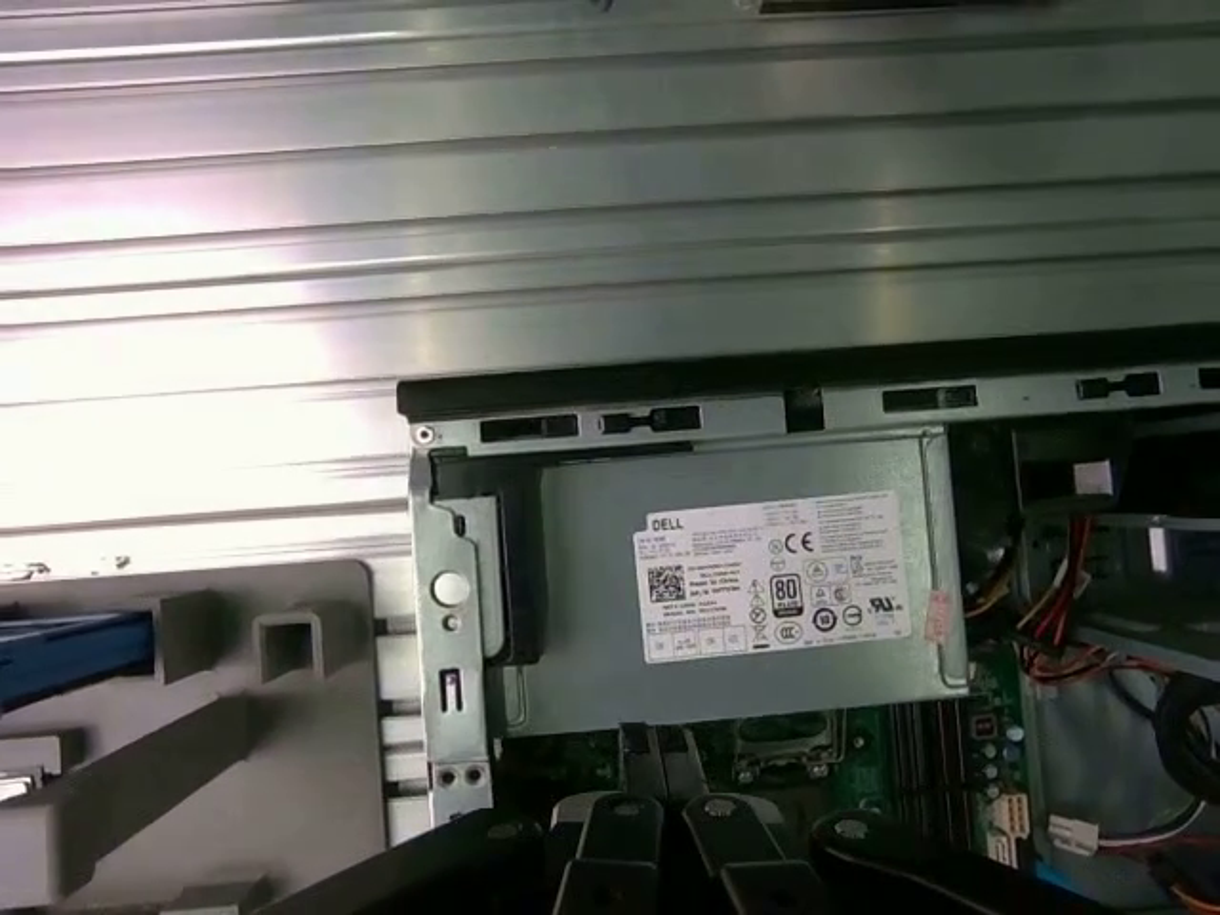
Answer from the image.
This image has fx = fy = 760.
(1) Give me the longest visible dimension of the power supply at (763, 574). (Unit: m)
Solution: 0.12 m
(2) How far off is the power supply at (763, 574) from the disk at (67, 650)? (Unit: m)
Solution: 0.26 m
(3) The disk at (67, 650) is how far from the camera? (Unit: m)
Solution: 0.28 m
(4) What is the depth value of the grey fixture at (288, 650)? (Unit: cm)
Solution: 34 cm
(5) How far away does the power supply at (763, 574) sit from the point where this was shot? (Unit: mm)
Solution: 216 mm
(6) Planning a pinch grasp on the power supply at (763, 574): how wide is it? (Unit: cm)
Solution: 8 cm
